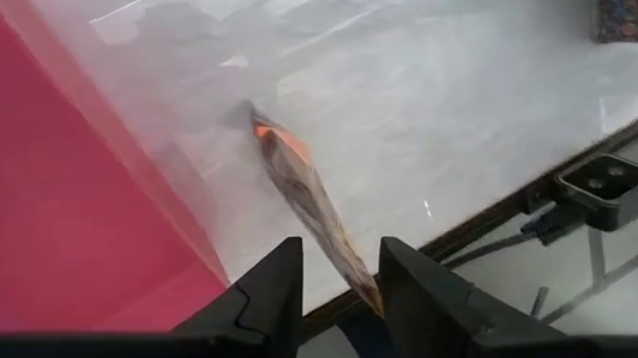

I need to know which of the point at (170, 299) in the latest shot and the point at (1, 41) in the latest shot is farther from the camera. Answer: The point at (170, 299) in the latest shot.
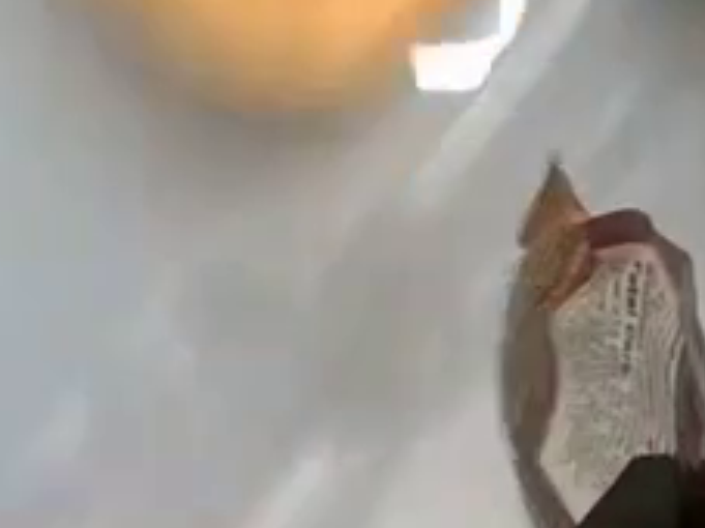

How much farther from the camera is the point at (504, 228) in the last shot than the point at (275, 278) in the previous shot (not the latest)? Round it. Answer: 23cm.
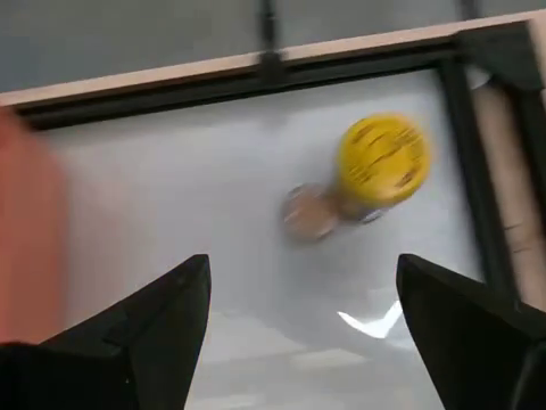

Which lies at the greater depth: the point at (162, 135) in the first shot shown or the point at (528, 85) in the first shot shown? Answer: The point at (528, 85) in the first shot shown.
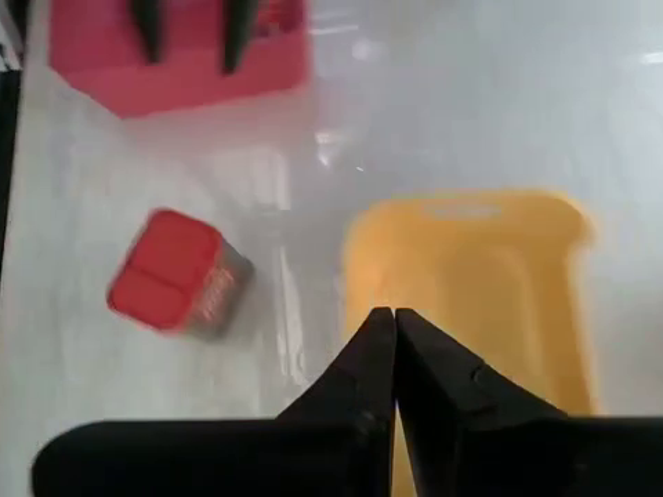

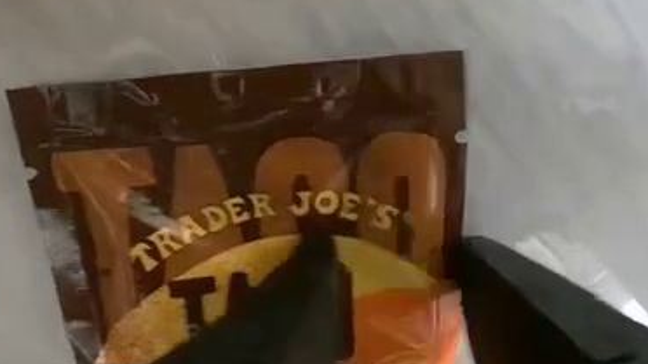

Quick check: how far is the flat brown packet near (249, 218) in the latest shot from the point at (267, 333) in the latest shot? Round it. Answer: 3cm.
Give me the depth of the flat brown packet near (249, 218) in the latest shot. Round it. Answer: 10cm.
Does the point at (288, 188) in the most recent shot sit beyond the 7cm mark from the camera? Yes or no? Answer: Yes.
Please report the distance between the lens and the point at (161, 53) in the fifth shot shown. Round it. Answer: 9cm.
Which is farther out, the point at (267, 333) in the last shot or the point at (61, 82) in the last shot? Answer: The point at (61, 82) in the last shot.
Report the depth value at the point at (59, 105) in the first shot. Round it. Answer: 18cm.
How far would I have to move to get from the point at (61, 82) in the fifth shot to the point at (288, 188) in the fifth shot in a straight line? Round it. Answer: 4cm.
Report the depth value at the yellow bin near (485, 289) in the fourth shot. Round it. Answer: 31cm.
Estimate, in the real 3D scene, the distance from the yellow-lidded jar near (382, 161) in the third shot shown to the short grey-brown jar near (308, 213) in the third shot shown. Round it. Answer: 7cm.
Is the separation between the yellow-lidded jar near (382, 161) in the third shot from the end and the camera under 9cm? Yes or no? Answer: No.
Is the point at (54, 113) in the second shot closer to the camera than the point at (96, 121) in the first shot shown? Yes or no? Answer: No.
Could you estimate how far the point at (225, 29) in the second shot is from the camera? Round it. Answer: 30cm.
